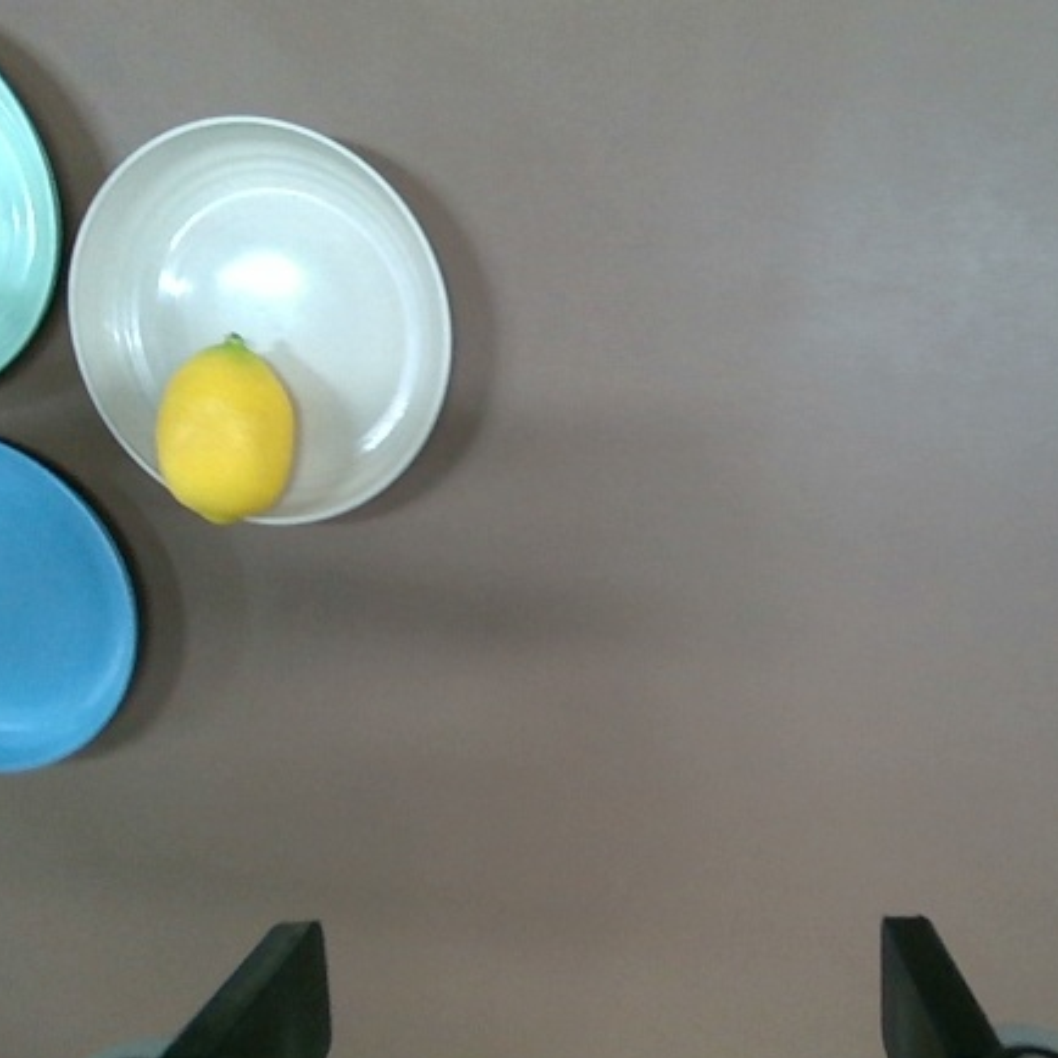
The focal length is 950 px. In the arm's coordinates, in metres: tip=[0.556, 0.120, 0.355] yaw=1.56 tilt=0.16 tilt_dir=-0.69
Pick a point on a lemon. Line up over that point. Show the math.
Lemon: pixel (225, 430)
Going straight down, the gripper lands at: (706, 546)
Error right in the image ≈ -0.223 m
Error up in the image ≈ 0.067 m
Image right, in the arm's axes = (cos(yaw), sin(yaw)) = (cos(1.56), sin(1.56)) = (0.011, 1.000)
Image up, in the arm's axes = (-sin(yaw), cos(yaw)) = (-1.000, 0.011)
Move = error right × image right + error up × image up = -0.223 × (0.011, 1.000) + 0.067 × (-1.000, 0.011) = (-0.069, -0.222) m
Goal = tip + move = (0.556, 0.120) + (-0.069, -0.222) = (0.487, -0.102) m
Length of the move = √((-0.069)² + (-0.222)²) = 0.232 m
Lined up before the move (within 0.02 m)? 0.232 ≥ 0.02, so no
